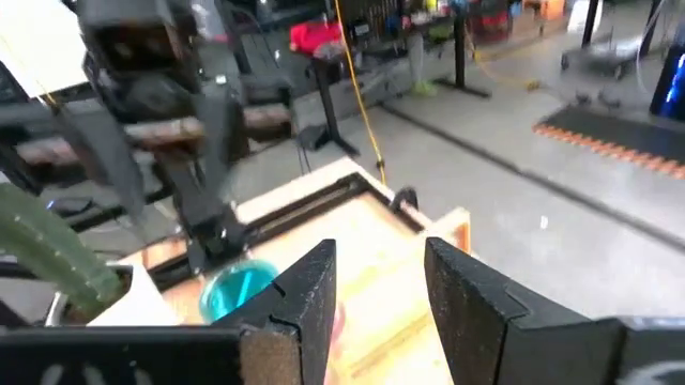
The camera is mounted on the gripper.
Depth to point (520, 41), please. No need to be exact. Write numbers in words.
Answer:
Four hundred forty-three centimetres
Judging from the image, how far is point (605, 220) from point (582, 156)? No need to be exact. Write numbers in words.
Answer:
Sixty-four centimetres
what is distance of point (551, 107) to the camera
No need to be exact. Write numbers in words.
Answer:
Two hundred eighty-eight centimetres
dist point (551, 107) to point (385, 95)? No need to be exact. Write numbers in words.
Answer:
One hundred sixty-one centimetres
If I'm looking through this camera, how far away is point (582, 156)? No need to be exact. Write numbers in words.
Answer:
Two hundred twenty-four centimetres
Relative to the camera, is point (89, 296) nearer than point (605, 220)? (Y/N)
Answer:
Y
